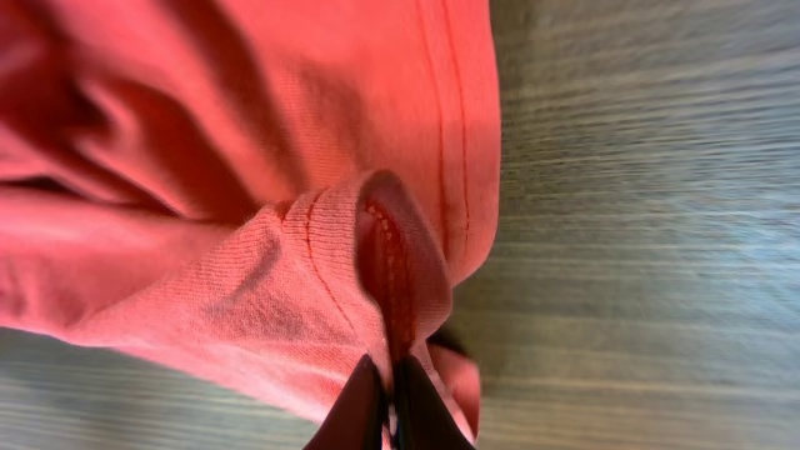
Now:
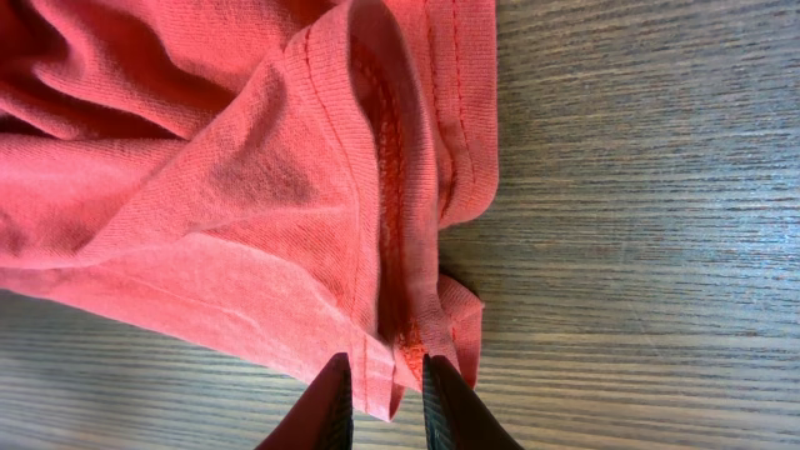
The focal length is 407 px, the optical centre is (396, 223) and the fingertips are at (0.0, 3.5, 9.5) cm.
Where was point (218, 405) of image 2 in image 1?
[229, 437]
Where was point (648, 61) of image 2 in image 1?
[625, 152]
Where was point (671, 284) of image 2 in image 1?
[654, 338]
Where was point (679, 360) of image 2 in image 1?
[663, 405]
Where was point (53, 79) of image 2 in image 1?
[96, 149]
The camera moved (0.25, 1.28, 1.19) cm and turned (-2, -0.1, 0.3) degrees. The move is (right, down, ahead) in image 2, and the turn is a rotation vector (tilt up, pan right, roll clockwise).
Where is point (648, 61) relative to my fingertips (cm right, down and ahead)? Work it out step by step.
Match in image 1: (625, 152)
Lens distortion: small
Without the rotation = (625, 152) rotated by (2, 0.1, -0.3) degrees = (627, 136)
Parallax in y = 136 - 61 = 75 px
Pixels from centre = 136 - 223 = -87 px
Depth = (focal length * move down - pixels from centre * move ahead) / parallax = (407 * 1.28 - (-87) * 1.19) / 75 = (520.96 - (-103.53)) / 75 = 624.49 / 75 = 8.3 cm
Right of the camera = (x - centre x) * depth / focal length = (648 - 396) * 8.3 / 407 = 5.1 cm
Down from the camera = (y - centre y) * depth / focal length = (61 - 223) * 8.3 / 407 = -3.3 cm
Offset = (right, down, depth) - fingertips = (5.1, -3.3, 8.3) - (0.0, 3.5, 9.5) = (5.1, -6.8, -1.2) cm
Between the fingers? no
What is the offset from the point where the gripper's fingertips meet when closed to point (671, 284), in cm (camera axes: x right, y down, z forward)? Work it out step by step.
Match in image 1: (654, 338)
Lens distortion: small
Without the rotation = (654, 338) rotated by (2, 0.1, -0.3) degrees = (653, 322)
Parallax in y = 322 - 284 = 38 px
Pixels from centre = 322 - 223 = 99 px
Depth = (focal length * move down - pixels from centre * move ahead) / parallax = (407 * 1.28 - 99 * 1.19) / 38 = (520.96 - 117.81) / 38 = 403.15 / 38 = 10.6 cm
Right of the camera = (x - centre x) * depth / focal length = (671 - 396) * 10.6 / 407 = 7.2 cm
Down from the camera = (y - centre y) * depth / focal length = (284 - 223) * 10.6 / 407 = 1.6 cm
Offset = (right, down, depth) - fingertips = (7.2, 1.6, 10.6) - (0.0, 3.5, 9.5) = (7.2, -1.9, 1.1) cm
Between the fingers? no
